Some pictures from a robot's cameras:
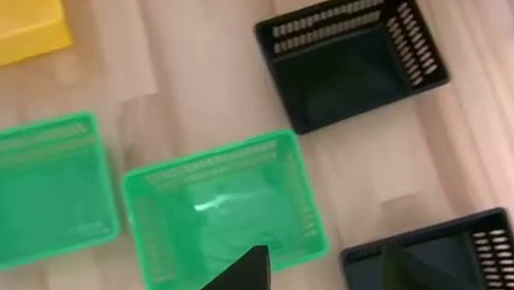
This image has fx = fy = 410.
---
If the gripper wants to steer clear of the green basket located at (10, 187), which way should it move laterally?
right
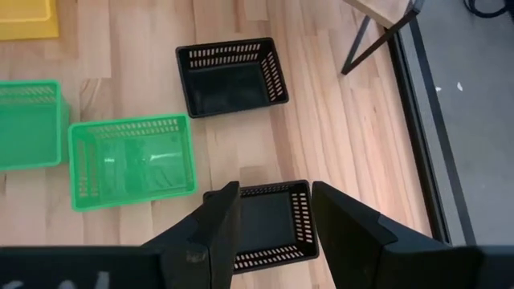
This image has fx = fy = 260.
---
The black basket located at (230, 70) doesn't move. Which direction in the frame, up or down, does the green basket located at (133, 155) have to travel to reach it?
up
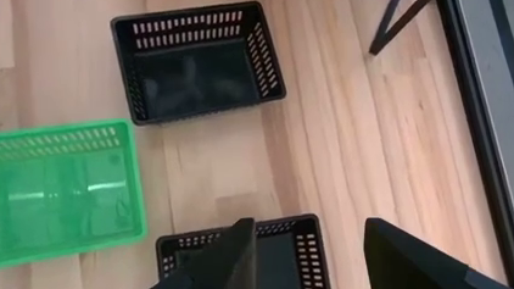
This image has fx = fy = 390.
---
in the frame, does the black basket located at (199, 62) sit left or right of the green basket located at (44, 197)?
right
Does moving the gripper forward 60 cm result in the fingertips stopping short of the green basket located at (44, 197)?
No
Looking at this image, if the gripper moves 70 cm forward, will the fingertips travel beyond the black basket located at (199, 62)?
Yes
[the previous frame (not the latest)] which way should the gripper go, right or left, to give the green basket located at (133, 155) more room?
right
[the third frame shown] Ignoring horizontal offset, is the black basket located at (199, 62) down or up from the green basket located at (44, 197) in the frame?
up
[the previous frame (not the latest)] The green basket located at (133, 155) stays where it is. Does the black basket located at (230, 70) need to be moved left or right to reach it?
left
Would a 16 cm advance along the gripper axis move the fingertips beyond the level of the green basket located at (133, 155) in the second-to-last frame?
No
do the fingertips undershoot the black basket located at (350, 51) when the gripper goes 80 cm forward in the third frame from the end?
No
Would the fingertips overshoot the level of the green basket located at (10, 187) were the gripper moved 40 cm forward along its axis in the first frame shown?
Yes
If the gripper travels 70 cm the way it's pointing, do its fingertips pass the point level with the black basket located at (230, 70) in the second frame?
Yes
